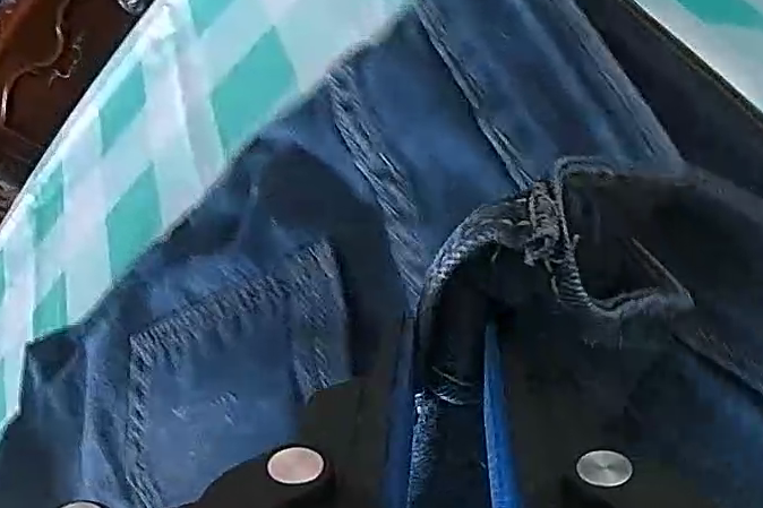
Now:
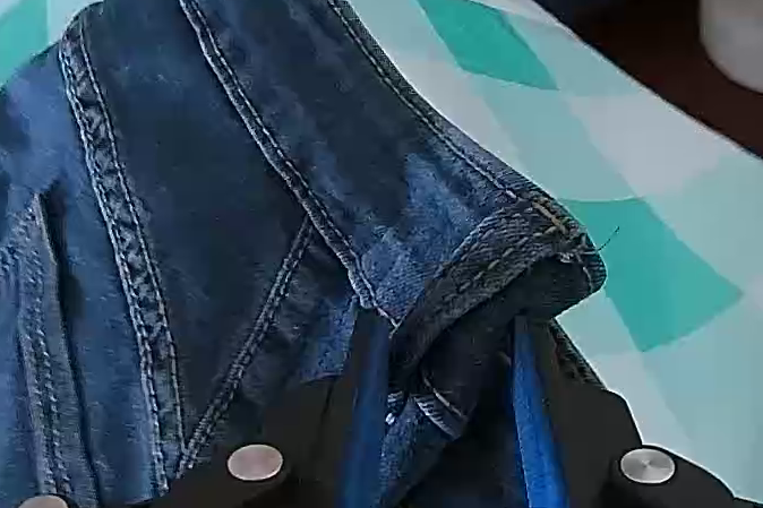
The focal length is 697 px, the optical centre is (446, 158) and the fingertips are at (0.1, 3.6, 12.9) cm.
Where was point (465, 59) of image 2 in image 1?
[700, 13]
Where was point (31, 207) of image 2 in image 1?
[309, 246]
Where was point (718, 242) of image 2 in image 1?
out of view
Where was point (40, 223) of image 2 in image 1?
[322, 259]
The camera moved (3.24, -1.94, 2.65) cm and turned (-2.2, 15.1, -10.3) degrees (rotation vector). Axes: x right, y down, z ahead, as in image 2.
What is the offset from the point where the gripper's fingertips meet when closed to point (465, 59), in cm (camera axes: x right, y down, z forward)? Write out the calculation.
Same point in image 1: (700, 13)
Lens distortion: too large to triangulate
Depth by eye ≈ 24.6 cm
Right of the camera = (x - centre x) · depth / focal length = (465 - 446) · 24.6 / 697 = 0.7 cm
Down from the camera = (y - centre y) · depth / focal length = (59 - 158) · 24.6 / 697 = -3.5 cm
Offset = (right, down, depth) - fingertips = (0.7, -3.5, 24.6) - (0.1, 3.6, 12.9) = (0.6, -7.1, 11.7) cm
Between the fingers? no
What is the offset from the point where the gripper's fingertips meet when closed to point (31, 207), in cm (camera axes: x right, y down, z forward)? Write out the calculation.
Same point in image 1: (309, 246)
Lens distortion: too large to triangulate
Depth by eye ≈ 19.9 cm
Right of the camera ≈ -13.7 cm
Down from the camera ≈ 1.6 cm
Offset = (right, down, depth) - fingertips = (-13.7, 1.6, 19.9) - (0.1, 3.6, 12.9) = (-13.8, -2.0, 7.0) cm
Between the fingers? no
